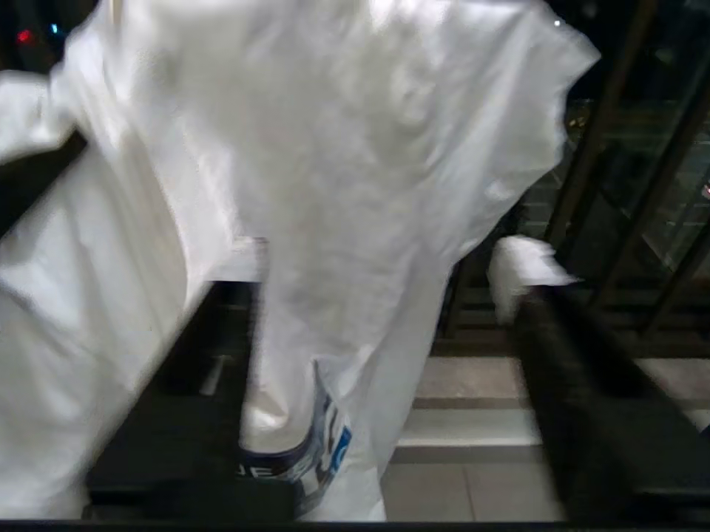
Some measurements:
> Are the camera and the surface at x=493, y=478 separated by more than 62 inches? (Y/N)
N
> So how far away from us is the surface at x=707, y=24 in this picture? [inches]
22.5 inches
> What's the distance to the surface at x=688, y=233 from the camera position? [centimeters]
79.2 centimeters
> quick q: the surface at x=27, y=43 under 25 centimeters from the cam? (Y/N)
N
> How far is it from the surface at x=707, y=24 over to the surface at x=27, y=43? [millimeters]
835 millimeters
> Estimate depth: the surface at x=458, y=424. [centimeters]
97.7 centimeters
